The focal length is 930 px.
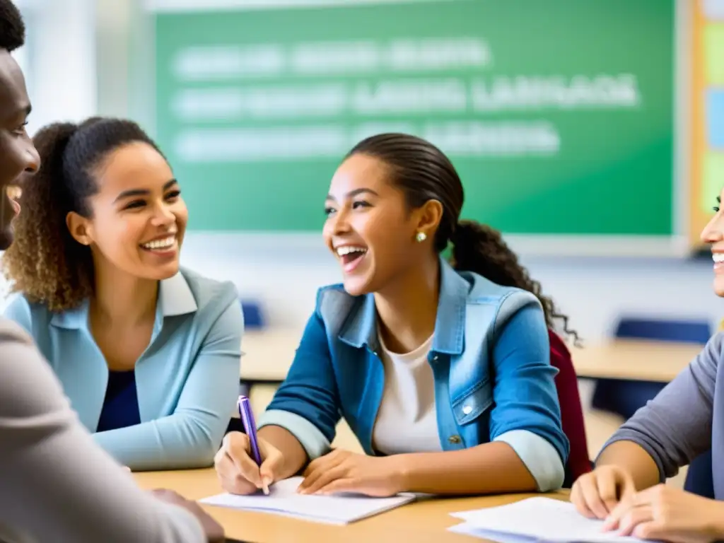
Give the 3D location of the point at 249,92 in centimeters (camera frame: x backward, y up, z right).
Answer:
(-555, 107, -67)

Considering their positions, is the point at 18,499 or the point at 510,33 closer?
the point at 18,499

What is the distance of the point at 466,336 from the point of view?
1.93 metres

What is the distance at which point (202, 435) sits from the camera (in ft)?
6.31

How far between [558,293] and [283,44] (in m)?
2.15

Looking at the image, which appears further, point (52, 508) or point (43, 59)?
point (43, 59)

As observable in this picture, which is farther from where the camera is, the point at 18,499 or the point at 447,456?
the point at 447,456

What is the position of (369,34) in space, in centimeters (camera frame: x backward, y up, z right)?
(-527, 135, 4)

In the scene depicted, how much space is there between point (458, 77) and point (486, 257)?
313 cm

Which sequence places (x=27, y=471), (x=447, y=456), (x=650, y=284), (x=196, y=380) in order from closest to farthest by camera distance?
(x=27, y=471) → (x=447, y=456) → (x=196, y=380) → (x=650, y=284)

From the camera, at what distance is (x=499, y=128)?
509 cm

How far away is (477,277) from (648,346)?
87.7 inches

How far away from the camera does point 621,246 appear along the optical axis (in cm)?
488

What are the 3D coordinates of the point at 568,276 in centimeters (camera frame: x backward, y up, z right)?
(-500, -3, 111)

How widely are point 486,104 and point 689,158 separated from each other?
3.60 feet

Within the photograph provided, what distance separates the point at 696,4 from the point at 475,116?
1248 millimetres

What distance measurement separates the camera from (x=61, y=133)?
2246 millimetres

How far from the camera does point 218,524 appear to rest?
1.00 m

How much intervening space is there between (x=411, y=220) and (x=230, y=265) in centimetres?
367

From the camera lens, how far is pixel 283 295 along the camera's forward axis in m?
5.45

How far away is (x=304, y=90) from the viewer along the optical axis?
17.8ft

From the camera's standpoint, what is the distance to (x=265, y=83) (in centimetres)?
552

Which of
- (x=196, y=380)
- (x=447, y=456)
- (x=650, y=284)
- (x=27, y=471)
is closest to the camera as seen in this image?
(x=27, y=471)
